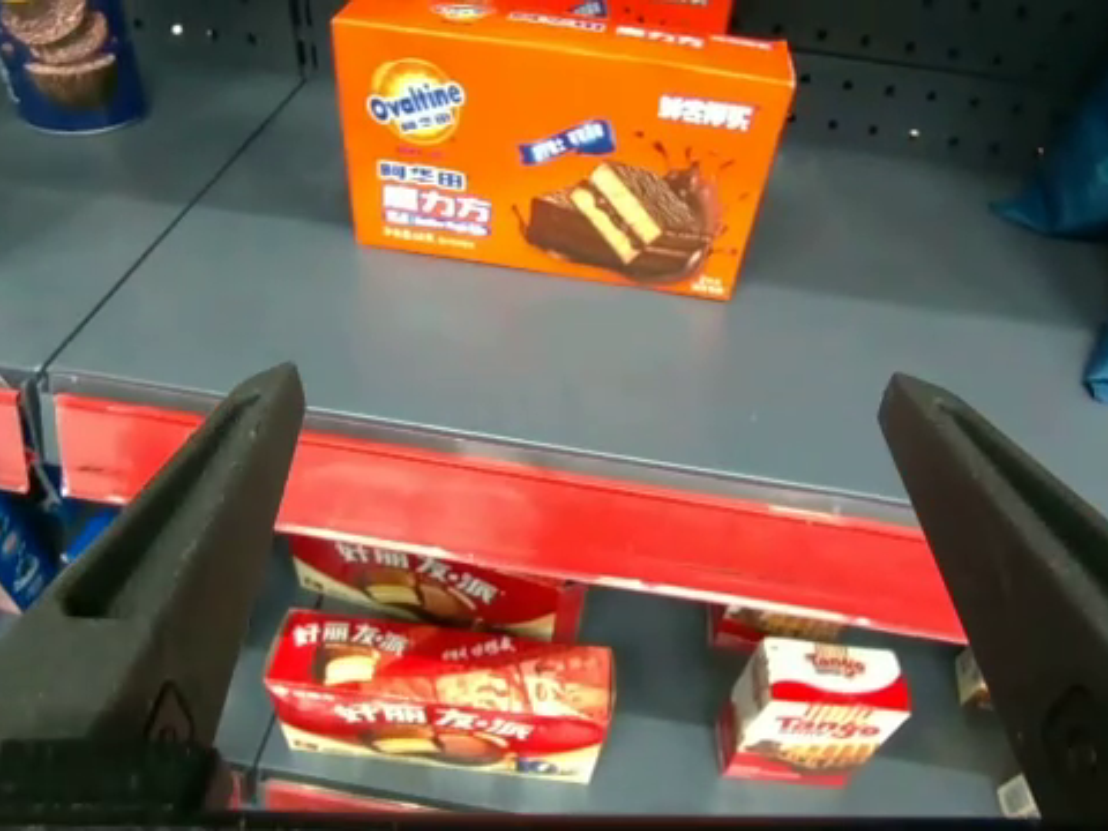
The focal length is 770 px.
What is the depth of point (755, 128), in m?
0.287
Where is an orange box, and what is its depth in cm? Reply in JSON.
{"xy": [559, 137], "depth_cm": 29.8}
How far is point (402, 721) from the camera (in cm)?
53.2
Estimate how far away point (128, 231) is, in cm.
34.6
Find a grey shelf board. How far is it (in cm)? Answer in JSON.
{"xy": [68, 199], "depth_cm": 36.0}
